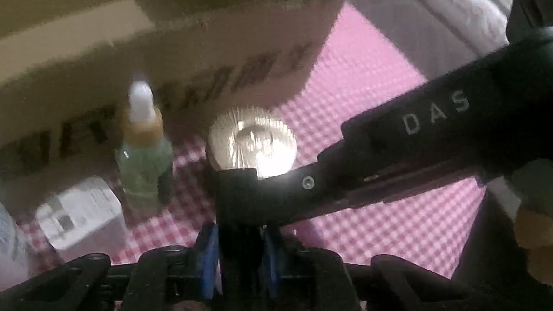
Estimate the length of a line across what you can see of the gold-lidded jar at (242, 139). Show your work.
True span ≈ 5.6 cm
Edges: (207, 133), (297, 149)
Span in pixels = sqrt((297 - 207)^2 + (149 - 133)^2) = 91 px
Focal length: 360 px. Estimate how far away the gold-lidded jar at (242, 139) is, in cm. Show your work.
Distance = focal length * true span / span in pixels = 360 * 5.6 / 91 = 22.2 cm
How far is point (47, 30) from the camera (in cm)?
31.1
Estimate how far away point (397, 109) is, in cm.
9.2
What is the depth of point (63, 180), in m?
0.204
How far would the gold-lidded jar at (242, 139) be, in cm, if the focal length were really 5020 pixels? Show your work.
Distance = focal length * true span / span in pixels = 5020 * 5.6 / 91 = 308.9 cm
